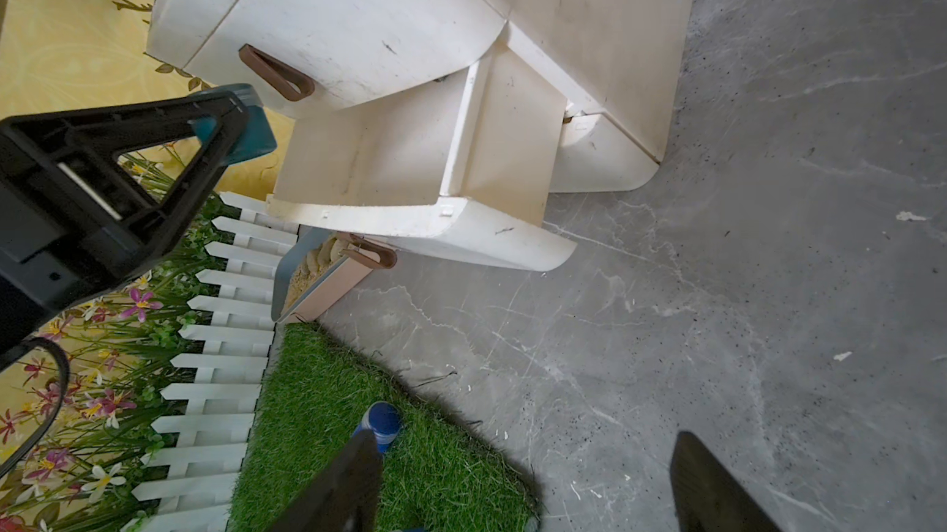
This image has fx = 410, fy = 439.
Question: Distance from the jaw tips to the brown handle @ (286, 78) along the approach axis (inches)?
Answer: About 6.7 in.

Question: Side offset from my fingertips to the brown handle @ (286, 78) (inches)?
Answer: Left by 5.0 in.

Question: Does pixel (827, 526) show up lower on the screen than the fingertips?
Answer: Yes.

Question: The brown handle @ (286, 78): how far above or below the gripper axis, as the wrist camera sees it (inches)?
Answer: Up by 2.0 in.

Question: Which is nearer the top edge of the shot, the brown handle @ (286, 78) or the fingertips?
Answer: The brown handle @ (286, 78).

